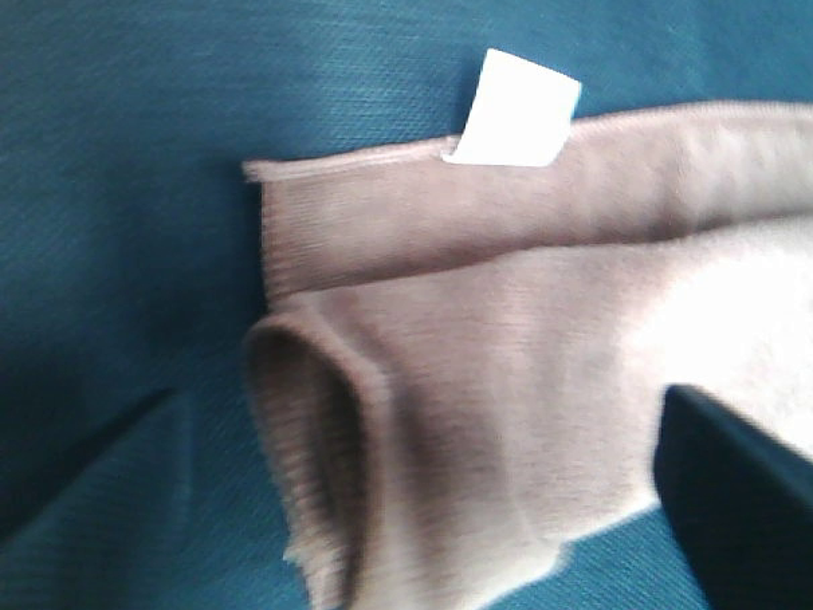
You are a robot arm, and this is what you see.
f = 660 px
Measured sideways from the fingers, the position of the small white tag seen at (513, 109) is 2.6 centimetres to the right.
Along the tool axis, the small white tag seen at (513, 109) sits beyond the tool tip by 9.2 centimetres.
